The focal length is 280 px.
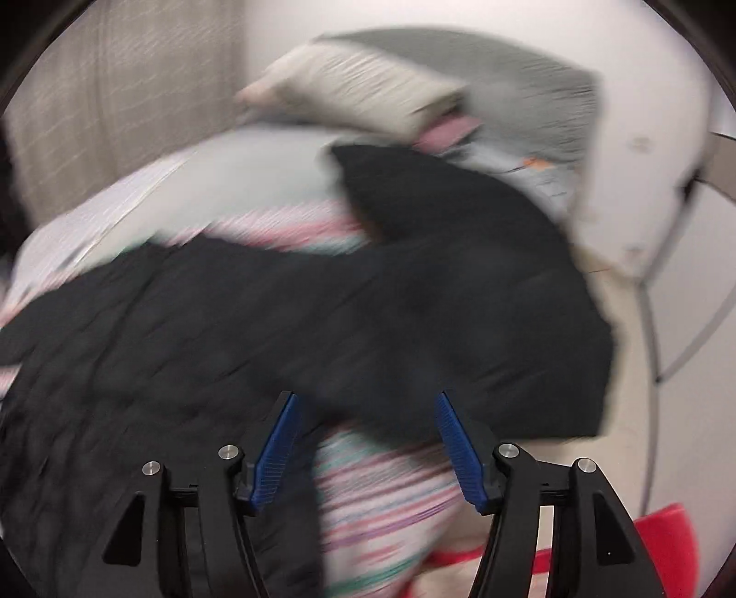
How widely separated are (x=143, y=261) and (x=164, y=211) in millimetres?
280

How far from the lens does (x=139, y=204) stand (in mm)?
602

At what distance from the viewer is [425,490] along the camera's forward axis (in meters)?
0.233

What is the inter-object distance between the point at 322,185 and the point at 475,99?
3.730 feet

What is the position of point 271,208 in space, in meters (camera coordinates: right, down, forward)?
(-0.213, -0.241, 0.550)

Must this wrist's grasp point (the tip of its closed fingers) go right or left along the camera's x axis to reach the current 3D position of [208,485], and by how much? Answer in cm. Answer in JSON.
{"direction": "left", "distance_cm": 4.4}

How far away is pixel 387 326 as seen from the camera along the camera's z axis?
27.1 centimetres

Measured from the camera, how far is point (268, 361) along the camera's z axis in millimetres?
266

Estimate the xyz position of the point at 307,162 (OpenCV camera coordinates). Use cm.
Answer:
(-19.2, -48.7, 75.9)

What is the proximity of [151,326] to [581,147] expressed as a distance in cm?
178.4

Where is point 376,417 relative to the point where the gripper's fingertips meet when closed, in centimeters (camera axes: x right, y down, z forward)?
(0.4, 4.4, 9.9)

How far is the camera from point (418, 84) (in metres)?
0.933

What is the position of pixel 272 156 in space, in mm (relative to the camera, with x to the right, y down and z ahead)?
(-334, -562, 811)

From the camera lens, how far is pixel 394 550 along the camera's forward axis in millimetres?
192

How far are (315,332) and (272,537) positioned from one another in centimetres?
19.7

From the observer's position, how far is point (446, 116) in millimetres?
1071

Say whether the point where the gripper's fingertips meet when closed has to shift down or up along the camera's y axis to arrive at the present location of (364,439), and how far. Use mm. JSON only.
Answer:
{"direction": "down", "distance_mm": 75}

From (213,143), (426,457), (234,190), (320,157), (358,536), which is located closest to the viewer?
(358,536)

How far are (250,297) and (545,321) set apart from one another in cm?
32.3

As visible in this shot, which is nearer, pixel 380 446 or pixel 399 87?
pixel 380 446

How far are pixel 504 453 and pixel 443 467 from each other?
207mm

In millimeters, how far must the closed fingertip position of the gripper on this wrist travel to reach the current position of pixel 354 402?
116

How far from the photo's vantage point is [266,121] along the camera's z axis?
1.226m

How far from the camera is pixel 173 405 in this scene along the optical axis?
22.5 cm

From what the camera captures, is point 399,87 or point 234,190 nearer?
point 234,190

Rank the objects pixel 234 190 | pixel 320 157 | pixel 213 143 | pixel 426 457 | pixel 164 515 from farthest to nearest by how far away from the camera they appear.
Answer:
pixel 213 143
pixel 320 157
pixel 234 190
pixel 426 457
pixel 164 515

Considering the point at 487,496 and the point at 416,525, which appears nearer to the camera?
the point at 487,496
